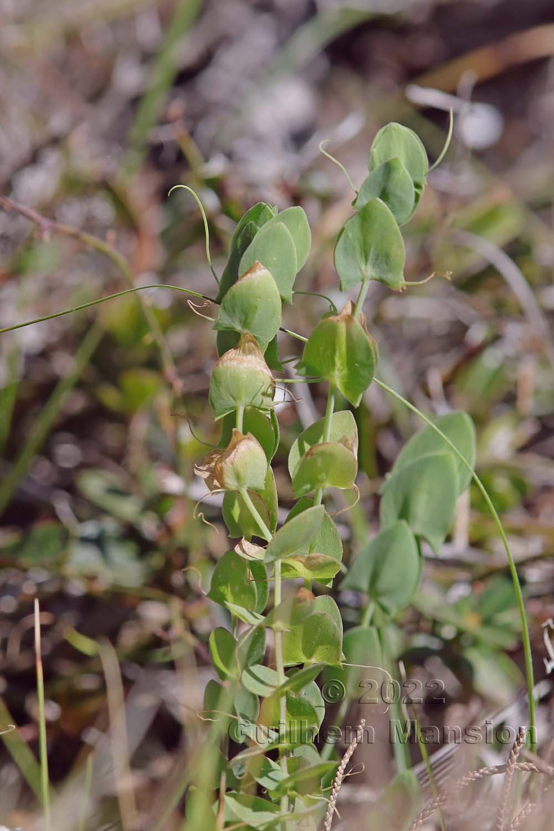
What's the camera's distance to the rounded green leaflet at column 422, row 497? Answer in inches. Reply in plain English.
About 11.8 inches from the camera.

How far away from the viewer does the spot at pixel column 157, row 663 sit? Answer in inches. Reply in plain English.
15.2 inches from the camera.

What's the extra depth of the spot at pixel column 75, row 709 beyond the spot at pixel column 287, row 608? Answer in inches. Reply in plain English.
5.3 inches behind.

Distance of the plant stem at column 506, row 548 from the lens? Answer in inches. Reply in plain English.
Depth: 10.2 inches.

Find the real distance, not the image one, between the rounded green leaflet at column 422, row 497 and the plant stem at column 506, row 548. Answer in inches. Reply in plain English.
The distance is about 1.7 inches.

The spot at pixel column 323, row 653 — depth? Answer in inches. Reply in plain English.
Close to 9.7 inches.

